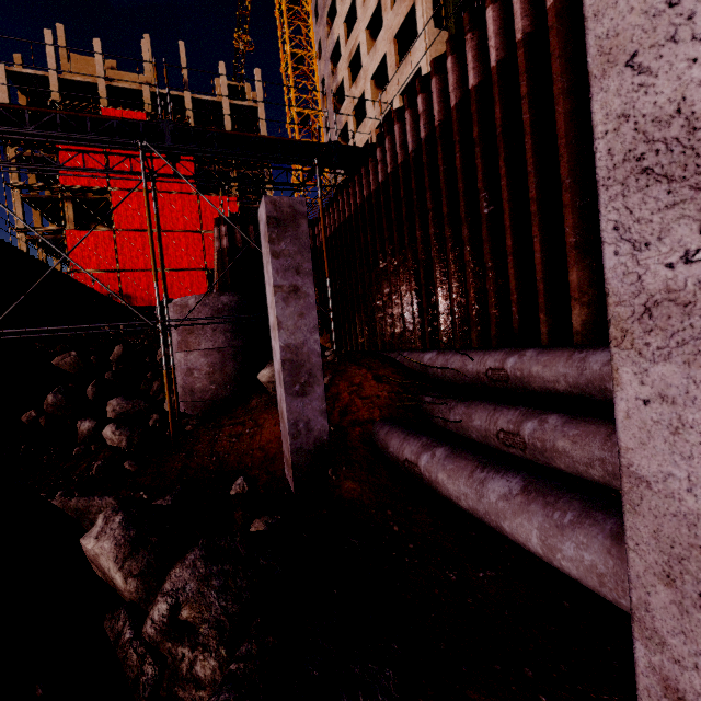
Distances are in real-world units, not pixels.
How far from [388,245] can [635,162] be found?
28.9ft

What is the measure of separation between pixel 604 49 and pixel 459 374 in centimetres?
540

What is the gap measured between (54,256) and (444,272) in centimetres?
4908

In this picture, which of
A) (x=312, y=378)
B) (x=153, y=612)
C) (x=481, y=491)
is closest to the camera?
(x=153, y=612)

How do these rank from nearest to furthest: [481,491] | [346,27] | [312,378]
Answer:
[481,491] → [312,378] → [346,27]

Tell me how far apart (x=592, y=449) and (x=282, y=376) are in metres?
3.66

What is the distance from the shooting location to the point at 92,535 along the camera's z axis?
2.37 meters

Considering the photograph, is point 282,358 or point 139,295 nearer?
point 282,358

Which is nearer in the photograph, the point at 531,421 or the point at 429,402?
the point at 531,421

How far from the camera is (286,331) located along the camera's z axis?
4949 mm

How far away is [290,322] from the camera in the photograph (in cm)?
497

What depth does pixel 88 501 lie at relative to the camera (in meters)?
3.16

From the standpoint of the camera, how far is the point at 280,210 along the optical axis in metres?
4.94

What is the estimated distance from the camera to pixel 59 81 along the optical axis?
35281 millimetres

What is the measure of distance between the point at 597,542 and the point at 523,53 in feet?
20.3

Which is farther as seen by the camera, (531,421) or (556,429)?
(531,421)

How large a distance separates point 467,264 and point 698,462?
6.27m

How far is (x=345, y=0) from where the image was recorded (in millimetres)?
31188

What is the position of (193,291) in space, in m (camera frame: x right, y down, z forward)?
(-16.52, -6.16, 36.84)

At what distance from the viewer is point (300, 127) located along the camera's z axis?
32375 millimetres

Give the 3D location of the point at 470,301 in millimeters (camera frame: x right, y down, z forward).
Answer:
(2230, -906, 6516)

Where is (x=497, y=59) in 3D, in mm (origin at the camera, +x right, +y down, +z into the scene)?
(2285, -4511, 5438)

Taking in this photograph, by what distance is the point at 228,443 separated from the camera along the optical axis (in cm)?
727
